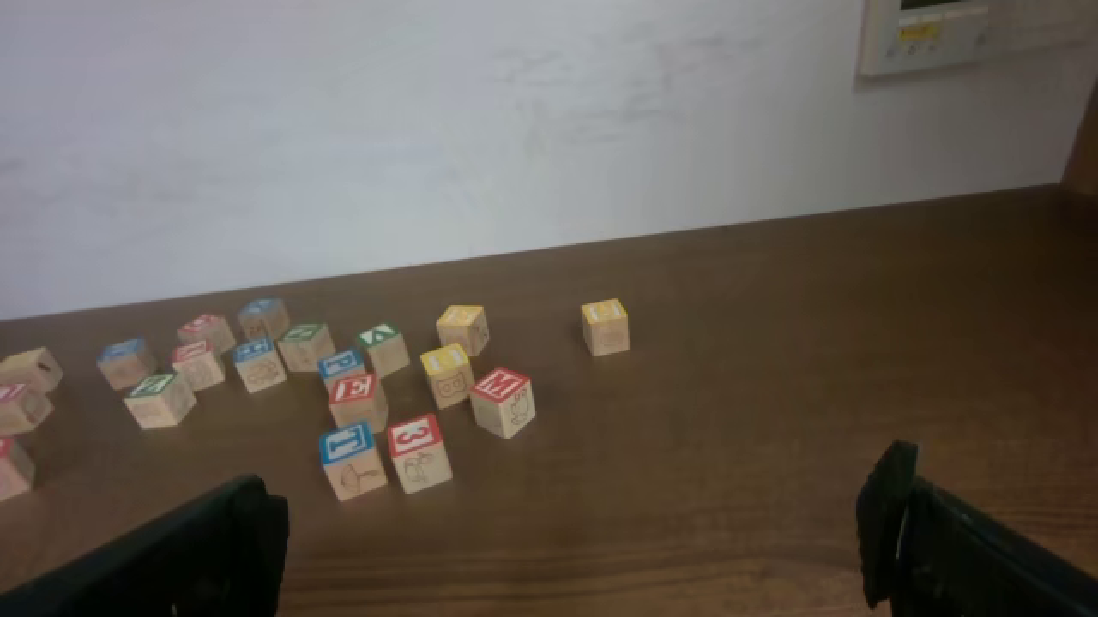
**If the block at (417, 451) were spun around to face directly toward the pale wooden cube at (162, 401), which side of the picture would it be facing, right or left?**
left

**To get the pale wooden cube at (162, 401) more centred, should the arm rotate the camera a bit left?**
yes

